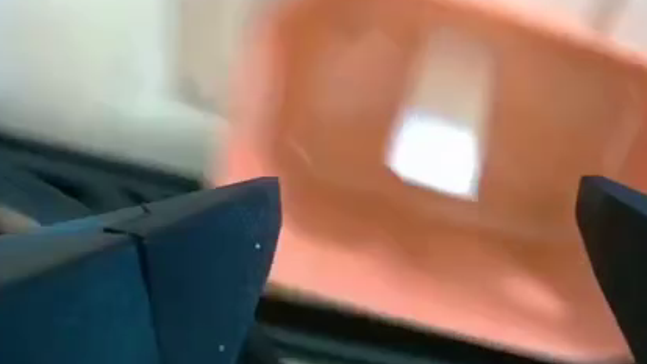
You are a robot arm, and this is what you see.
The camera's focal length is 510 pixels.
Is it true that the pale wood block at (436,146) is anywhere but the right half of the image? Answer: No.
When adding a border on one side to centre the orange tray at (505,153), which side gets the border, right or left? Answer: Right.
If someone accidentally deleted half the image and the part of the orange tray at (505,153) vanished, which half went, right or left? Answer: Right.
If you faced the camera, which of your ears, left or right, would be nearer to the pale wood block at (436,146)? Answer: Left.
